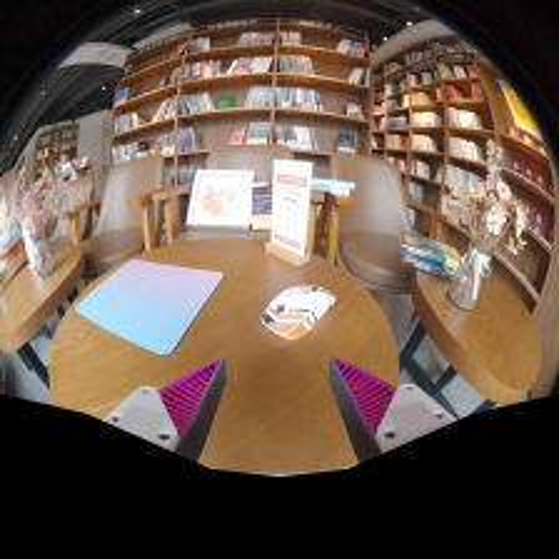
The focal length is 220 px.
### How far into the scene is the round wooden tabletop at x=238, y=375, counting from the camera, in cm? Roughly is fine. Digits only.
23

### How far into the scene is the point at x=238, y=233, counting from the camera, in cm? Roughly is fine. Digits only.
87

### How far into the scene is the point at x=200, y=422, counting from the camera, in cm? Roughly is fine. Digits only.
9

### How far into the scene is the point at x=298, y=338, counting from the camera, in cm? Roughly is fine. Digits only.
29

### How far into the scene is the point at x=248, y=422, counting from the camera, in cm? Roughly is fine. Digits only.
18

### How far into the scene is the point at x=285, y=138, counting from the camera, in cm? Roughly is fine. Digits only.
155

